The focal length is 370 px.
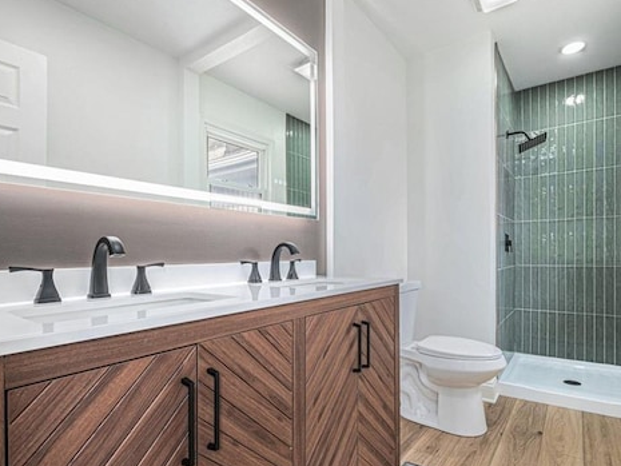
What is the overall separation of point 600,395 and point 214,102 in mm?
2825

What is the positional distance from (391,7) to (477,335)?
86.5 inches

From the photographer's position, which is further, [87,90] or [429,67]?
[429,67]

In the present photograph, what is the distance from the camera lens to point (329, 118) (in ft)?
6.74

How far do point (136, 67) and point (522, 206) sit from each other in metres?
3.23

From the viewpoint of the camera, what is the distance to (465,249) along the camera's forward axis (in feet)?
8.38

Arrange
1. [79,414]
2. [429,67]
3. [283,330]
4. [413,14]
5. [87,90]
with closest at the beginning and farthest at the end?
1. [79,414]
2. [283,330]
3. [87,90]
4. [413,14]
5. [429,67]

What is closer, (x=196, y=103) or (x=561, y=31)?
(x=196, y=103)

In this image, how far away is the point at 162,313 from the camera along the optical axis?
77 cm

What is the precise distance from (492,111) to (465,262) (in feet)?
3.46

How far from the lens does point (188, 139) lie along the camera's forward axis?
4.86ft

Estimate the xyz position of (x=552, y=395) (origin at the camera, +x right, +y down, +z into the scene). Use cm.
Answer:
(160, 108, 226)

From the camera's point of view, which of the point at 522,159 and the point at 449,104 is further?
the point at 522,159

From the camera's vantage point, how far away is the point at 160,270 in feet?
4.29

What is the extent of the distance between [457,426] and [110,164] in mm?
2050

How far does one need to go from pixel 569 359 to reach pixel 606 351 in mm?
284

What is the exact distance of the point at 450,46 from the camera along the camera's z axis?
8.86 feet

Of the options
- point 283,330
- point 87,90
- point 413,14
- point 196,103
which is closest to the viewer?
point 283,330

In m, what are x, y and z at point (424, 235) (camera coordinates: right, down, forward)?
(0.87, 0.02, 2.76)

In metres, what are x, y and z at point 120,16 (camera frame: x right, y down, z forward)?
(-0.61, -0.71, 1.33)

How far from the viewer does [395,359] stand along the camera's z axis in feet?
4.93

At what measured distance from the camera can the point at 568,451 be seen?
1.69m

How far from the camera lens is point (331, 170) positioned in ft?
6.74
